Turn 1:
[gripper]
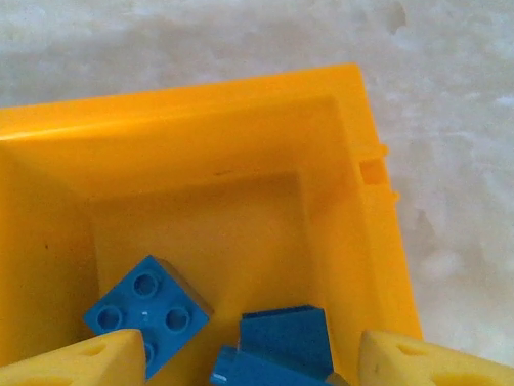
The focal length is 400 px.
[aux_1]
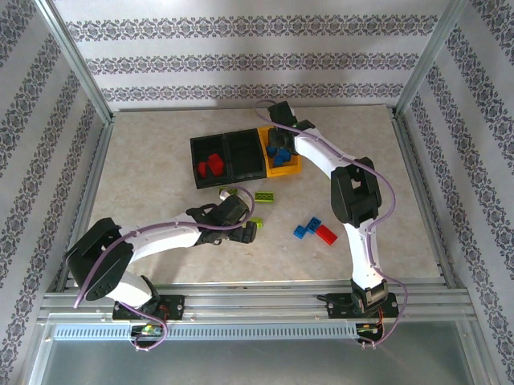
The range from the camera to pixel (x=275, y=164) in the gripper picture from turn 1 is 17 centimeters.
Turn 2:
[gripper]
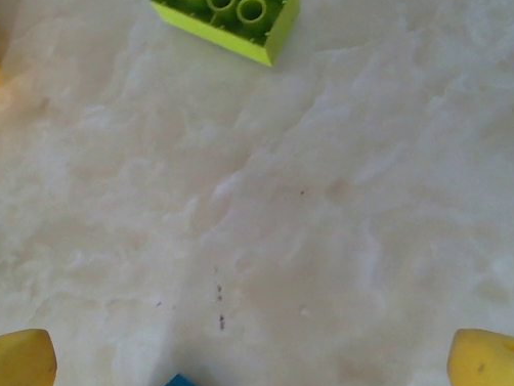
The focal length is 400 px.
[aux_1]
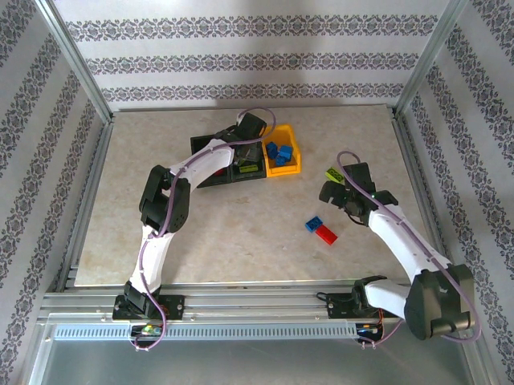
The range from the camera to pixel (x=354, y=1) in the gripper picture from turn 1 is 22 centimeters.
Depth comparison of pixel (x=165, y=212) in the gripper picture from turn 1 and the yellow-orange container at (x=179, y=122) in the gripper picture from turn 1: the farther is pixel (x=165, y=212) in the gripper picture from turn 1.
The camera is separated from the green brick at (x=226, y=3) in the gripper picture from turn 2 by 19 centimeters.
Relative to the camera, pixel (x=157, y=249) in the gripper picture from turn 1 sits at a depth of 18 centimeters.
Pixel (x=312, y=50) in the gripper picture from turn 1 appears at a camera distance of 21 centimeters.
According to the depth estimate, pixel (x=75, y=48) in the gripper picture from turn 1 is 21 centimeters from the camera.
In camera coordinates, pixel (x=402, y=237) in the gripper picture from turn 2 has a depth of 18 centimeters.
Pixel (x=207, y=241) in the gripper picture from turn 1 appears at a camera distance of 18 centimeters.
